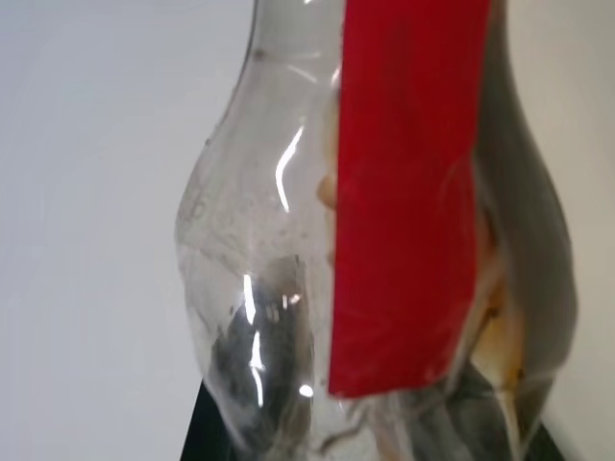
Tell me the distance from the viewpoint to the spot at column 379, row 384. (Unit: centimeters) 8.0
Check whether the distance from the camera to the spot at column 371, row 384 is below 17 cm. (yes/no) Yes.
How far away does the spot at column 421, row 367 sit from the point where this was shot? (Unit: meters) 0.099
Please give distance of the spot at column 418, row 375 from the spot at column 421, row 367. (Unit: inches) 0.6
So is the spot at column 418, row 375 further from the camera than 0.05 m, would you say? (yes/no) Yes.
